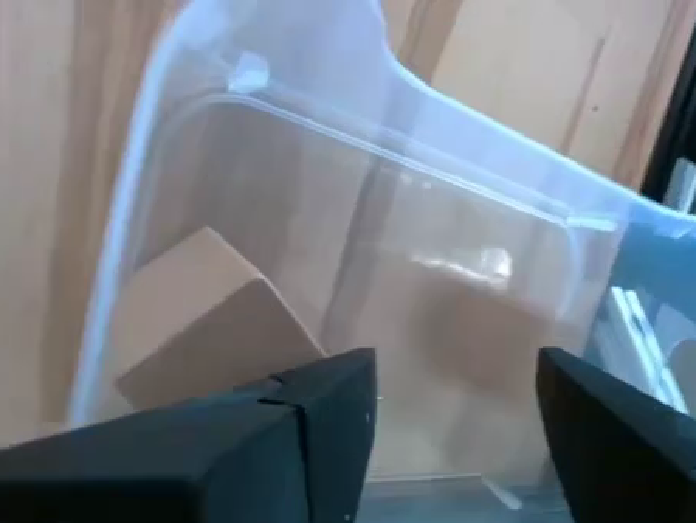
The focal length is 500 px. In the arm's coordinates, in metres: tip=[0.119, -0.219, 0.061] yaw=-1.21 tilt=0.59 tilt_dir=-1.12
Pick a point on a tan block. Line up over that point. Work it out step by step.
Tan block: pixel (205, 325)
Where the gripper would land: (323, 291)
Error right in the image ≈ -0.048 m
Error up in the image ≈ 0.019 m (measured in the arm's xy plane; from this camera angle, the point appears below the landing spot)
Image right, in the arm's axes = (cos(yaw), sin(yaw)) = (cos(-1.21), sin(-1.21)) = (0.353, -0.936)
Image up, in the arm's axes = (-sin(yaw), cos(yaw)) = (0.936, 0.353)
Move = error right × image right + error up × image up = -0.048 × (0.353, -0.936) + 0.019 × (0.936, 0.353) = (0.001, 0.052) m
Target = tip + move = (0.119, -0.219) + (0.001, 0.052) = (0.120, -0.167) m
Length of the move = √(0.001² + 0.052²) = 0.052 m
Lined up before the move (within 0.02 m)? 0.052 ≥ 0.02, so no
